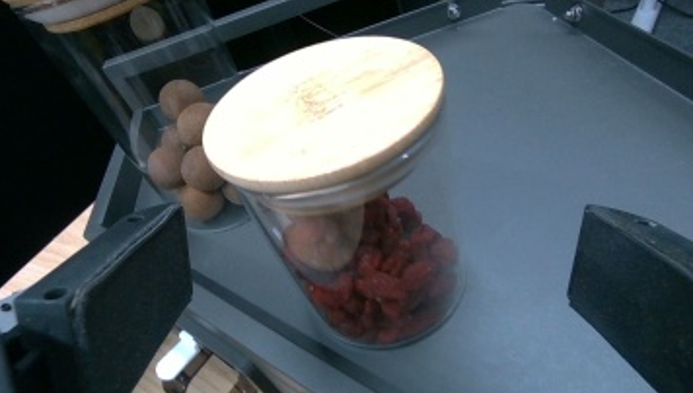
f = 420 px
distance the point at <63, 113> and the point at <435, 39>
Measure in inches.

30.4

Please compute the straight-line distance between the point at <246, 242> and the point at <407, 129>. Measure in inches.

5.2

Guess how far the point at <63, 113> is from the lens. Measure in inches.

30.8

